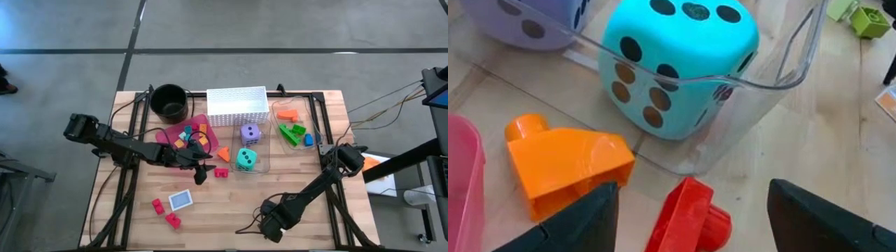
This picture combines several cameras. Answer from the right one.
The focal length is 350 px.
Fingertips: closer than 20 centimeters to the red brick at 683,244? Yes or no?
yes
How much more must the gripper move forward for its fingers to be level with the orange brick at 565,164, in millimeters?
80 millimeters
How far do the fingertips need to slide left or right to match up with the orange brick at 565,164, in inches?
left: 2.5 inches
